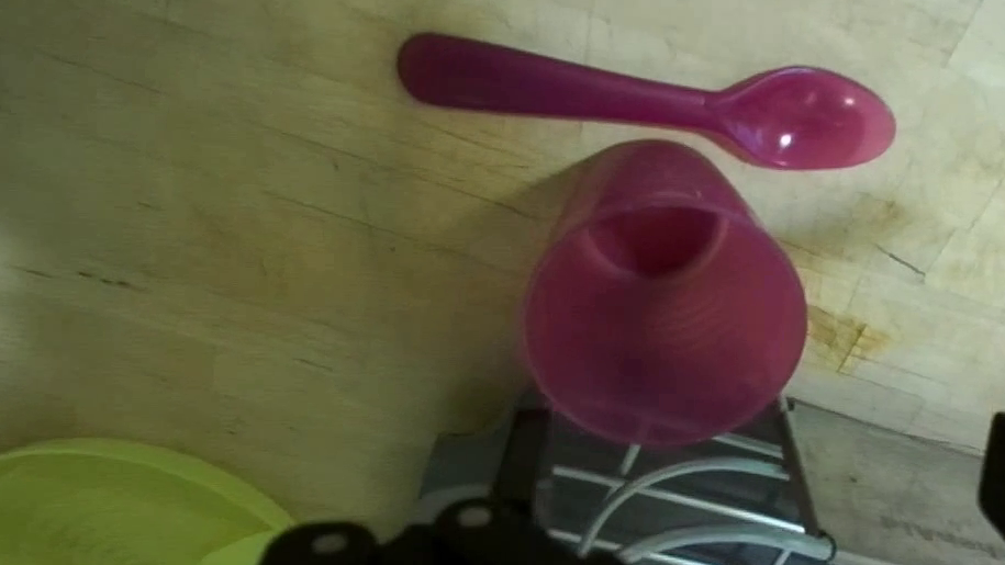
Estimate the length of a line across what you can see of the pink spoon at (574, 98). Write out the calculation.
Real span ≈ 16.2 cm
Endpoints: (400, 83), (895, 127)
Span in the image = √((895 − 400)² + (127 − 83)²) = 497 px
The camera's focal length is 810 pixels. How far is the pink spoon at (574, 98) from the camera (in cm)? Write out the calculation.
Depth = focal length × real span ÷ span in the image = 810 × 16.2 ÷ 497 = 26.4 cm
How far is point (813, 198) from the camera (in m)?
0.282
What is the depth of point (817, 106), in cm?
26.2
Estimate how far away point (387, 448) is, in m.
0.341
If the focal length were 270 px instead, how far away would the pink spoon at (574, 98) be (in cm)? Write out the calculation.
Depth = focal length × real span ÷ span in the image = 270 × 16.2 ÷ 497 = 8.8 cm
